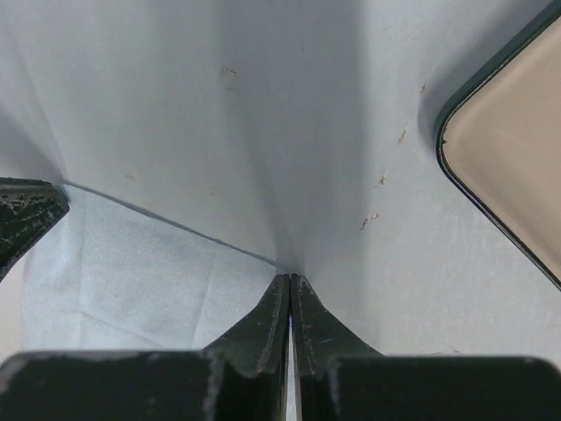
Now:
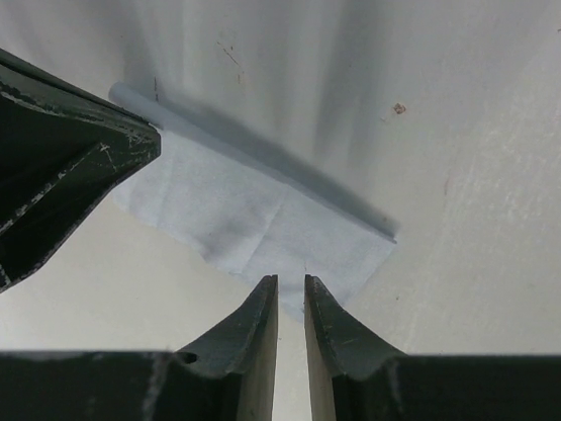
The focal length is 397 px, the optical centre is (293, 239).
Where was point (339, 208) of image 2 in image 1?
hidden
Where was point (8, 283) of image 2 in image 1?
moved
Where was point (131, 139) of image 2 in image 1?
moved
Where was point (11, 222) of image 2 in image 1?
moved
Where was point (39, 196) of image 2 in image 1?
moved
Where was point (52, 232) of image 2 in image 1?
moved
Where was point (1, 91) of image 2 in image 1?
moved
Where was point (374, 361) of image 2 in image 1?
on the gripper
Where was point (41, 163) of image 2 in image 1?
moved
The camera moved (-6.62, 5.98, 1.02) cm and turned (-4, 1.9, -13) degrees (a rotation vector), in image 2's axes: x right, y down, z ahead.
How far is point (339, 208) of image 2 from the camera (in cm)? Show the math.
Same point in image 1: hidden, so can't triangulate
Depth by eye ≈ 17.9 cm
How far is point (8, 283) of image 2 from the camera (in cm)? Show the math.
Same point in image 1: it moved, so can't triangulate
Depth by eye ≈ 12.2 cm
